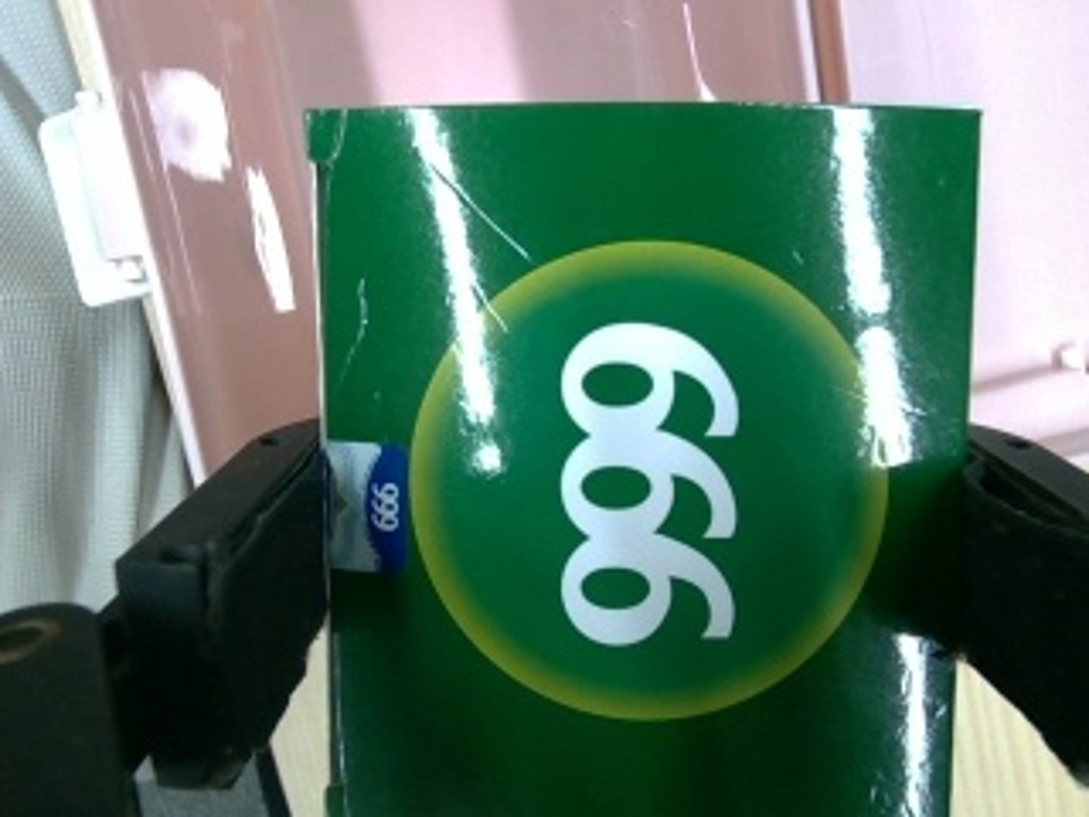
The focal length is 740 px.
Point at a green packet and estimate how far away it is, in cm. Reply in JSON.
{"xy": [648, 287], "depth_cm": 7.6}
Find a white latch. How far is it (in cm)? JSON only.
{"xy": [79, 134], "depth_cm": 17.0}
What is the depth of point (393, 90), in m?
0.281
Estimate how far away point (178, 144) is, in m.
0.278
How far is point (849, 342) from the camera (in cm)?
7.6
